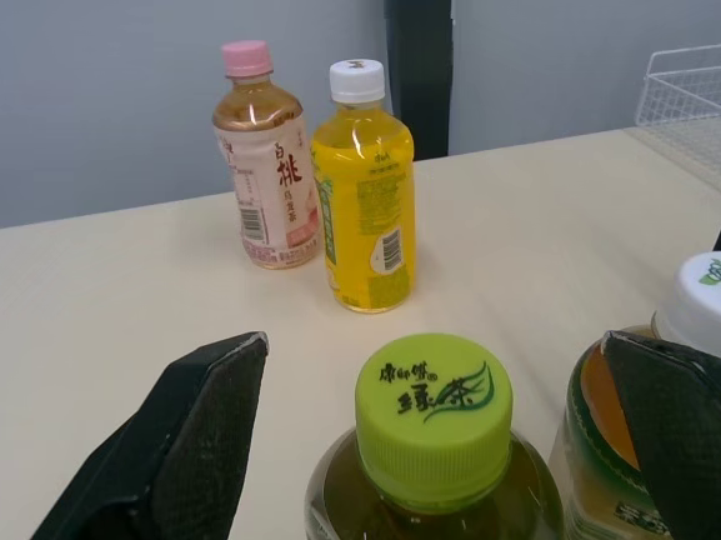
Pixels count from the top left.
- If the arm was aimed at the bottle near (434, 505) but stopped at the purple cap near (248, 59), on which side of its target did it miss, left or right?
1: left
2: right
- 1
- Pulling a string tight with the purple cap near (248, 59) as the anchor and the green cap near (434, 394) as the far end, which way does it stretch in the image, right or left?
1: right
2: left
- 1
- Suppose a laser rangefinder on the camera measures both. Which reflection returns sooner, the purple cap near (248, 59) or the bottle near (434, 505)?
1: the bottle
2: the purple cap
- 1
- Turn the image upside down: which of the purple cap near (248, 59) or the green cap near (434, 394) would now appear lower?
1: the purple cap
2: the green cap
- 1
